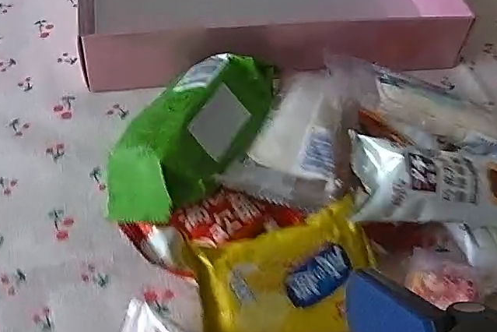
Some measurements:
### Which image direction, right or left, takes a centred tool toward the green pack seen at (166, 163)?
left

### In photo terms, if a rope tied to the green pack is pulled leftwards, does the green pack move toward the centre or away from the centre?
away from the centre

